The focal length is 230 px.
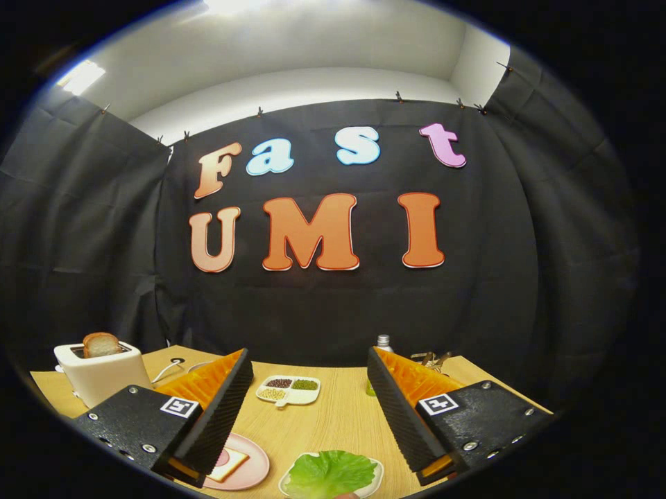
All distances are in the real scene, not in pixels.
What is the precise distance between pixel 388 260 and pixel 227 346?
0.80 meters

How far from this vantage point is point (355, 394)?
461 mm

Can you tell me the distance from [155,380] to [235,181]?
100.6cm

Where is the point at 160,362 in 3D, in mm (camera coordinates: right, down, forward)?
(-574, 437, 510)

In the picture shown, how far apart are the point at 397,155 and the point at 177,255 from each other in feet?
3.92

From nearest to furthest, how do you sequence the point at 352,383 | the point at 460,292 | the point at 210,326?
1. the point at 352,383
2. the point at 460,292
3. the point at 210,326

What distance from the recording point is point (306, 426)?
31.5 centimetres

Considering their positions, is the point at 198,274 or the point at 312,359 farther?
the point at 198,274

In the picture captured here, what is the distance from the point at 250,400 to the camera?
0.40 m

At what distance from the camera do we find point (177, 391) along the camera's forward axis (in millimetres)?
67

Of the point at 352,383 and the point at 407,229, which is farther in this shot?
the point at 407,229

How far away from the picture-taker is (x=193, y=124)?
1218 millimetres

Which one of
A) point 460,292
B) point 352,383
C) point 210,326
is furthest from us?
point 210,326

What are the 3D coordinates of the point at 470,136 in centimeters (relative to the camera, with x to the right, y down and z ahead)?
(74.6, -68.6, 89.5)

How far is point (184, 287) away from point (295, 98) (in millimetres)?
1450

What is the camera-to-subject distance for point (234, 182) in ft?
3.22

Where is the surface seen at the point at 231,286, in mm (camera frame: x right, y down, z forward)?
(-428, 179, 882)

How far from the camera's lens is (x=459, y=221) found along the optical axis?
0.82 meters

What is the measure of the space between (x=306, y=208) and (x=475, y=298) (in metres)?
0.79

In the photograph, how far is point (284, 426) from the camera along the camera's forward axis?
12.12 inches

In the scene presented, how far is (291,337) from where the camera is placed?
2.634 ft

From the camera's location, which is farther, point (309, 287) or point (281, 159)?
point (281, 159)

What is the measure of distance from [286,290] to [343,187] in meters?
0.52
